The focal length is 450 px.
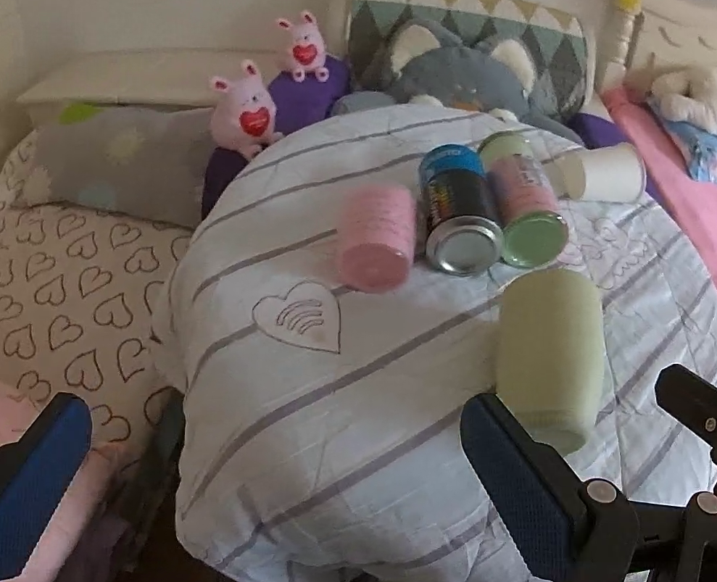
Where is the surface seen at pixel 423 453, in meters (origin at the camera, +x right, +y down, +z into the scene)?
(0.042, 0.099, 0.262)

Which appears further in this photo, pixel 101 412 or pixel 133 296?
pixel 133 296

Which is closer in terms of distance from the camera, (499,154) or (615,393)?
(615,393)

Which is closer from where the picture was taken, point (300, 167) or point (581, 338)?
point (581, 338)

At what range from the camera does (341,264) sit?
0.326m

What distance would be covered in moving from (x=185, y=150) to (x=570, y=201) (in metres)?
0.846

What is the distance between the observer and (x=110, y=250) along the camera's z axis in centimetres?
91.6

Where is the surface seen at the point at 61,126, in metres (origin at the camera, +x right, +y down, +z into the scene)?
(-0.837, -0.477, 1.012)

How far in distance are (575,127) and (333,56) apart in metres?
0.661

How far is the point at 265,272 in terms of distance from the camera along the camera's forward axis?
0.346 meters

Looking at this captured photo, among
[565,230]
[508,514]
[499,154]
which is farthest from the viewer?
[499,154]

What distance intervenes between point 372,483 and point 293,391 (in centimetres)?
7.9

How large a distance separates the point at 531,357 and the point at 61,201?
47.25 inches

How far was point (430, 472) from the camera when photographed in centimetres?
25.5

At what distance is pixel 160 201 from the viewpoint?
3.179 ft

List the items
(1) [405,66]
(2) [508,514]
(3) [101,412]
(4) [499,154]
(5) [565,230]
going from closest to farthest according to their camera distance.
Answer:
(2) [508,514], (5) [565,230], (4) [499,154], (3) [101,412], (1) [405,66]

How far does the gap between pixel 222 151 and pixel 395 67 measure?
20.35 inches

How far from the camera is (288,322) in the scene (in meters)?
0.315

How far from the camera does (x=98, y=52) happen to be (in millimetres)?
1365

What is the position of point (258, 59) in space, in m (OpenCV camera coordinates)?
(-0.293, -0.735, 1.254)

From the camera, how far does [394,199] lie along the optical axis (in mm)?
339

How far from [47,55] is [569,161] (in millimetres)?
1991

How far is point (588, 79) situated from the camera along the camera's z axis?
1.008 meters
